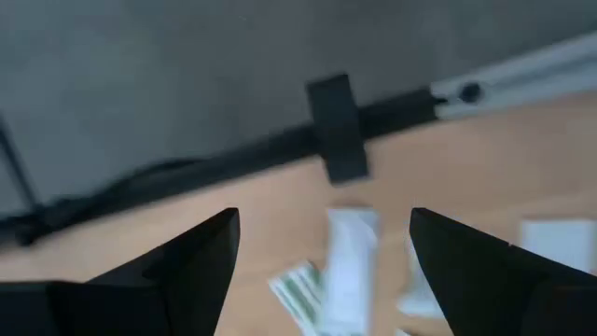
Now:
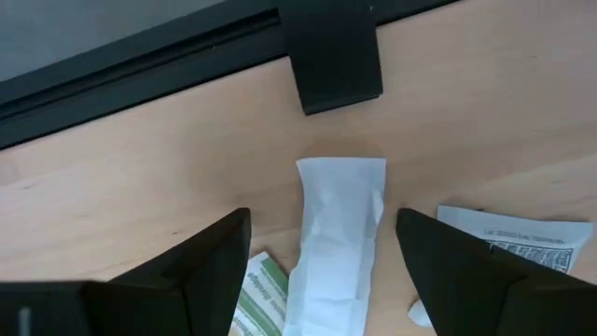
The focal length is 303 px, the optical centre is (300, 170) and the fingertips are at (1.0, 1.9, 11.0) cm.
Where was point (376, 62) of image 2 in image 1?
[364, 161]
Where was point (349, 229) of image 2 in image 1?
[356, 249]
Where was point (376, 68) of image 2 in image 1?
[365, 164]
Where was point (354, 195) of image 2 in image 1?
[358, 229]
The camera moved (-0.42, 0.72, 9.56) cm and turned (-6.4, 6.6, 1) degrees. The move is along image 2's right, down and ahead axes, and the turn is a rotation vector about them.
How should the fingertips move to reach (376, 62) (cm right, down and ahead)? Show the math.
Match in image 1: (364, 161)
Lens distortion: small
With the camera's turn undone = (364, 161) rotated by (6.4, -6.6, -1) degrees = (328, 126)
Parallax in y = 126 - 62 = 64 px
Pixels from centre = 126 - 170 = -44 px
Depth = (focal length * move down - pixels from centre * move ahead) / parallax = (303 * 0.72 - (-44) * 9.56) / 64 = (218.16 - (-420.64)) / 64 = 638.8 / 64 = 10.0 cm
Right of the camera = (x - centre x) * depth / focal length = (376 - 300) * 10.0 / 303 = 2.5 cm
Down from the camera = (y - centre y) * depth / focal length = (62 - 170) * 10.0 / 303 = -3.6 cm
Offset = (right, down, depth) - fingertips = (2.5, -3.6, 10.0) - (1.0, 1.9, 11.0) = (1.5, -5.5, -1.0) cm
If I closed now, would that point be between the fingertips? no
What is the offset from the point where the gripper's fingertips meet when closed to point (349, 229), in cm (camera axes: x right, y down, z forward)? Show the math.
Match in image 1: (356, 249)
Lens distortion: small
With the camera's turn undone = (356, 249) rotated by (6.4, -6.6, -1) degrees = (321, 212)
Parallax in x = 321 - 349 = -28 px
Pixels from centre = 321 - 300 = 21 px
Depth = (focal length * move right - pixels from centre * move ahead) / parallax = (303 * (-0.42) - 21 * 9.56) / (-28) = (-127.26 - 200.76) / (-28) = -328.02 / (-28) = 11.7 cm
Right of the camera = (x - centre x) * depth / focal length = (349 - 300) * 11.7 / 303 = 1.9 cm
Down from the camera = (y - centre y) * depth / focal length = (229 - 170) * 11.7 / 303 = 2.3 cm
Offset = (right, down, depth) - fingertips = (1.9, 2.3, 11.7) - (1.0, 1.9, 11.0) = (0.9, 0.4, 0.7) cm
If I closed now, would that point be between the fingertips? maybe
